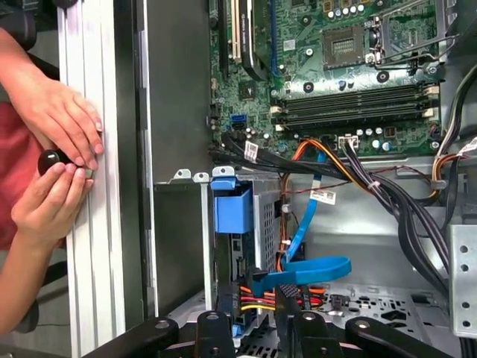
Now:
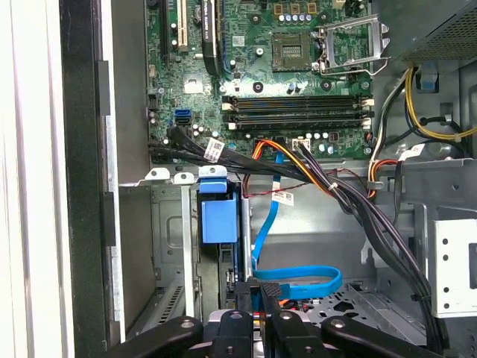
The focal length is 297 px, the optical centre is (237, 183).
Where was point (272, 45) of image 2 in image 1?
[322, 43]
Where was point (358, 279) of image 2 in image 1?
[426, 290]
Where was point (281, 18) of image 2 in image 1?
[330, 14]
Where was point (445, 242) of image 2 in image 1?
[463, 250]
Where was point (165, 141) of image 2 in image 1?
[223, 144]
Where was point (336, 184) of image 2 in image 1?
[378, 183]
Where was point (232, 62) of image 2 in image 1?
[281, 66]
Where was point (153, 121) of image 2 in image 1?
[213, 127]
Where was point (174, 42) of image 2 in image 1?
[230, 56]
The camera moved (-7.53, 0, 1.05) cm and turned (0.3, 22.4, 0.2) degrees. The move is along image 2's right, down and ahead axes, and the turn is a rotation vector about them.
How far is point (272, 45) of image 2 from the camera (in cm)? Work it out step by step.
Same point in image 1: (322, 43)
Lens distortion: small
With the camera's turn undone = (322, 43) rotated by (-0.3, -22.4, -0.2) degrees = (203, 49)
Disparity in x = 203 - 272 = -69 px
Pixels from centre = 203 - 237 = -34 px
Depth = (focal length * move right - pixels from centre * move ahead) / disparity = (297 * (-7.53) - (-34) * 1.05) / (-69) = (-2236.41 - (-35.7)) / (-69) = -2200.71 / (-69) = 31.9 cm
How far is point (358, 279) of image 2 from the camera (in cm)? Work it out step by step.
Same point in image 1: (426, 290)
Lens distortion: small
With the camera's turn undone = (426, 290) rotated by (-0.3, -22.4, -0.2) degrees = (290, 276)
Disparity in x = 290 - 358 = -68 px
Pixels from centre = 290 - 237 = 53 px
Depth = (focal length * move right - pixels from centre * move ahead) / disparity = (297 * (-7.53) - 53 * 1.05) / (-68) = (-2236.41 - 55.65) / (-68) = -2292.06 / (-68) = 33.7 cm
